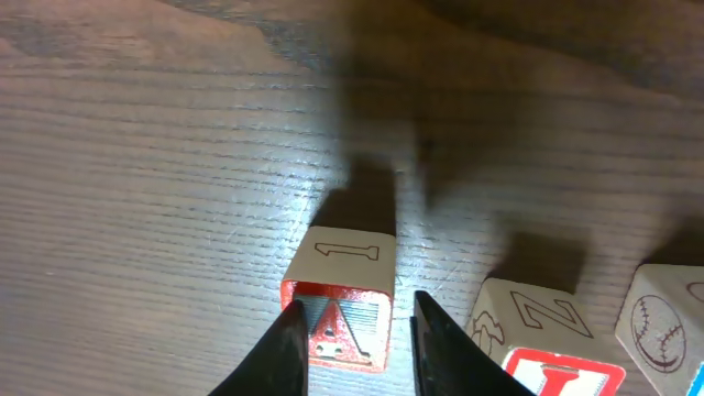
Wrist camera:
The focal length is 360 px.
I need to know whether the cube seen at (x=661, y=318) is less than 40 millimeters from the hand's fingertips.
No.
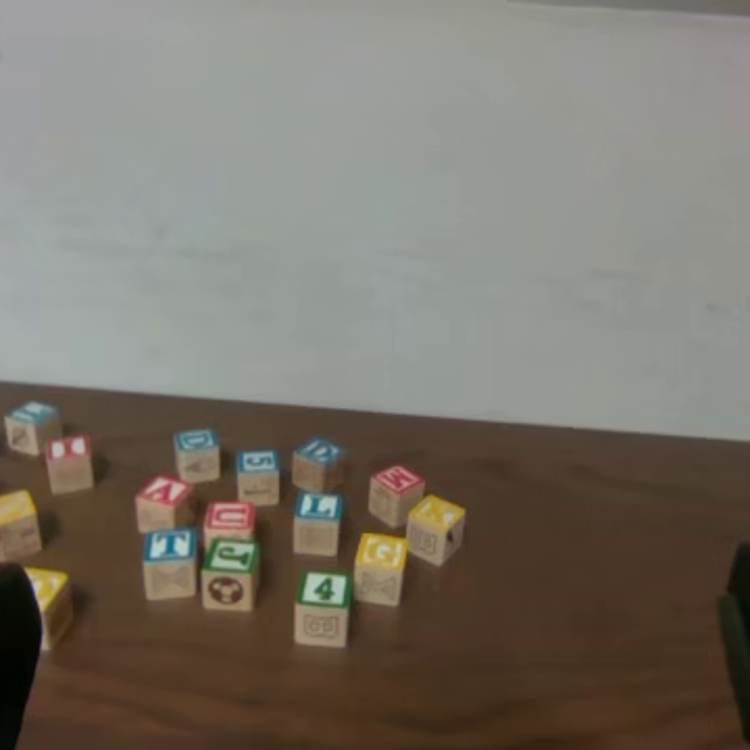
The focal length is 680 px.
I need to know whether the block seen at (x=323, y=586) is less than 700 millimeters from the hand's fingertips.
Yes.
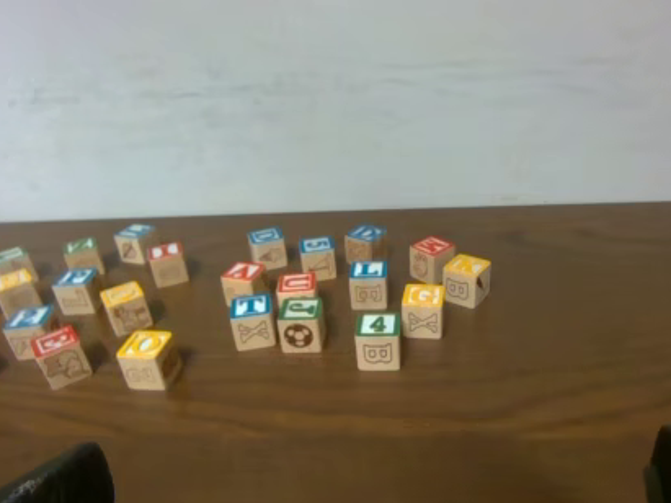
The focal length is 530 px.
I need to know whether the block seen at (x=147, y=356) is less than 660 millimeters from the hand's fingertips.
Yes.
